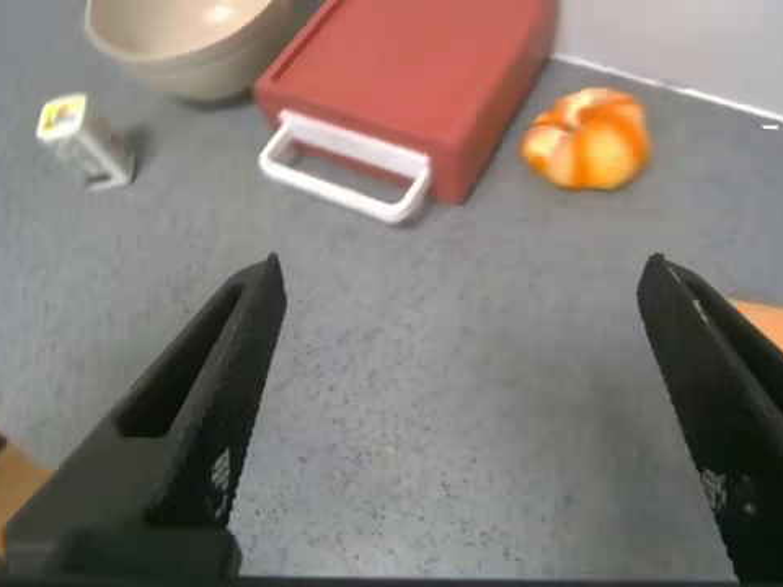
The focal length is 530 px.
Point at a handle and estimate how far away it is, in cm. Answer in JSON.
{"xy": [302, 129], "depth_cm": 46.7}
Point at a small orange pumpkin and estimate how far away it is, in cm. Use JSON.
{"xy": [584, 144], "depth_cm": 42.7}
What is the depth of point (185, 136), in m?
0.549
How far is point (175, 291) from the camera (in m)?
0.463
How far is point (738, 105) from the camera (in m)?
0.476
